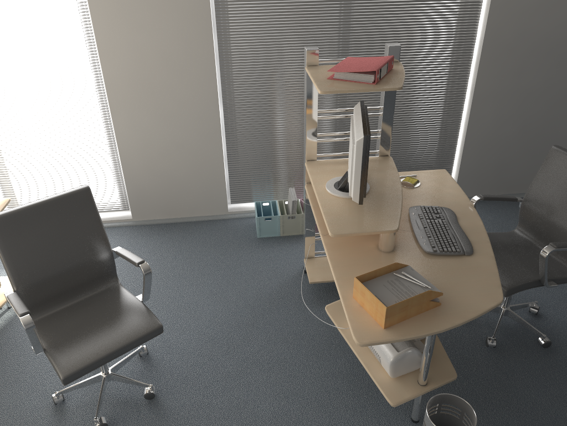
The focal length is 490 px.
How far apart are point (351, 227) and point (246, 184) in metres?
1.89

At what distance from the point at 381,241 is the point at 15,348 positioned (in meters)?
2.26

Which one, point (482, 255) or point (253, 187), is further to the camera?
point (253, 187)

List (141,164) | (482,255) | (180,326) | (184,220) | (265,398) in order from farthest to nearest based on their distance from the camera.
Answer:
(184,220) > (141,164) > (180,326) > (265,398) > (482,255)

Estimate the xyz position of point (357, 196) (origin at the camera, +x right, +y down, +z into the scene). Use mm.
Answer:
(374, -85, 2485)

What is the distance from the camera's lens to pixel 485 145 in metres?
4.13

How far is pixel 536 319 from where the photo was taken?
3090 mm

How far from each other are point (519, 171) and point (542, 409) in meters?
2.36

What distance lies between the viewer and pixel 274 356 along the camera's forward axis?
2868 millimetres

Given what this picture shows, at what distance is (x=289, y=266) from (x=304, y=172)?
808mm

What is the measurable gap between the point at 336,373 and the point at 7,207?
299 centimetres

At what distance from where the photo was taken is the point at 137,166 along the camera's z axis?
3.88 meters

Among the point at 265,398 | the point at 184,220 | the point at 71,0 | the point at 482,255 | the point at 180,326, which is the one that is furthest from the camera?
the point at 184,220

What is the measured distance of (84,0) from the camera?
336cm

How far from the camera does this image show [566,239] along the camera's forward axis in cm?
270

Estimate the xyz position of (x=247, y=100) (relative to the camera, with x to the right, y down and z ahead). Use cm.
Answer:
(-27, -87, 377)

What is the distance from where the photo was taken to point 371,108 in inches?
117

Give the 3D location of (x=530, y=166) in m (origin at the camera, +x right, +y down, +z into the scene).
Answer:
(2.15, -0.40, 4.29)

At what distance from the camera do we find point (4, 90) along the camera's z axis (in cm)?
353

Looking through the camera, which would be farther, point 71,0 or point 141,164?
point 141,164

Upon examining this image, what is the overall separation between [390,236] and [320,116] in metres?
0.92

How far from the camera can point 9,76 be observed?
138 inches

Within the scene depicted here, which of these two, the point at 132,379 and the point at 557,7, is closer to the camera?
the point at 132,379
